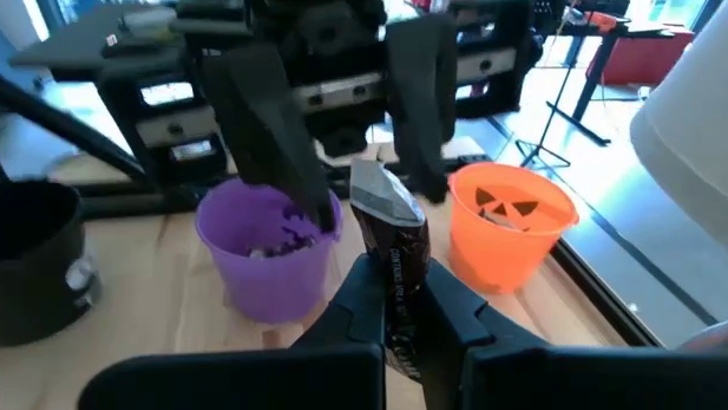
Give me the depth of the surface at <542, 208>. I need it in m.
About 0.502 m

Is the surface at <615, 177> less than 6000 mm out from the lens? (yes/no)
Yes

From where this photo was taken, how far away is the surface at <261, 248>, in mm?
About 488 mm

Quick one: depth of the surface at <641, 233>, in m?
About 2.061 m

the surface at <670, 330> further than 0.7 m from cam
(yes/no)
Yes

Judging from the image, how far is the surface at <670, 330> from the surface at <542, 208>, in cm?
About 156.2 cm

